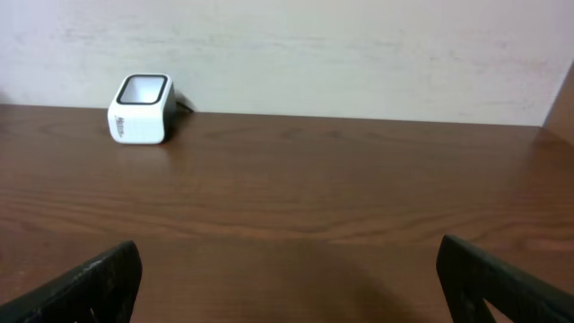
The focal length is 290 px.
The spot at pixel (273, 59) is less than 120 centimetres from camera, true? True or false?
true
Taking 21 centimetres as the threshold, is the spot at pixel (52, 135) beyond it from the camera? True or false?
true
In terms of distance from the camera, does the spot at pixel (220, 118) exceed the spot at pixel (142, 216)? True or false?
true
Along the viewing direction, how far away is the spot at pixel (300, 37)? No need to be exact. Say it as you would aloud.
fifty-four centimetres
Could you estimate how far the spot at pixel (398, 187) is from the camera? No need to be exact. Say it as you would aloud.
forty-one centimetres
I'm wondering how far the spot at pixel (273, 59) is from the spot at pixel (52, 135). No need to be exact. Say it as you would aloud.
forty-two centimetres
